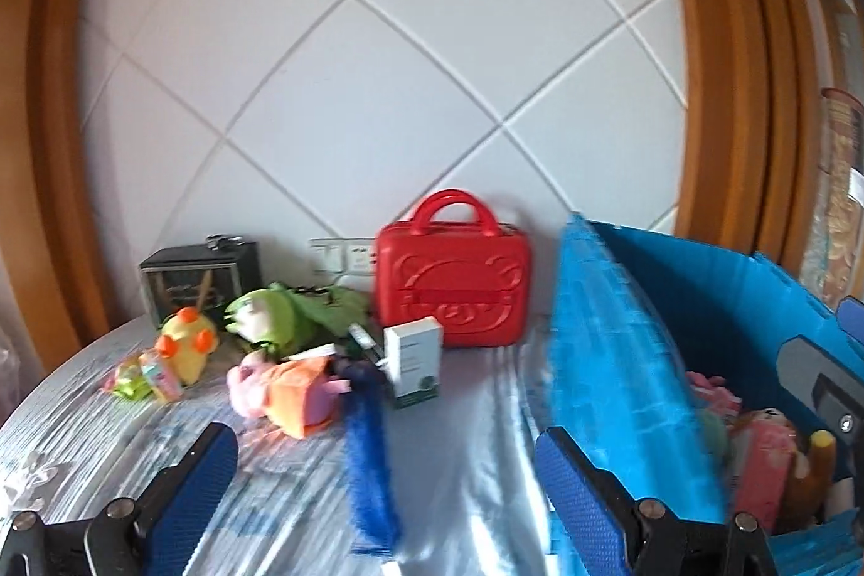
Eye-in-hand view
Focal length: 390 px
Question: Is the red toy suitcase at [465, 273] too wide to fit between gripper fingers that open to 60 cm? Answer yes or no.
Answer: no

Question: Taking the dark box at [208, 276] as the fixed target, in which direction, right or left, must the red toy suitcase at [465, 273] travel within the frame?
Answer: left

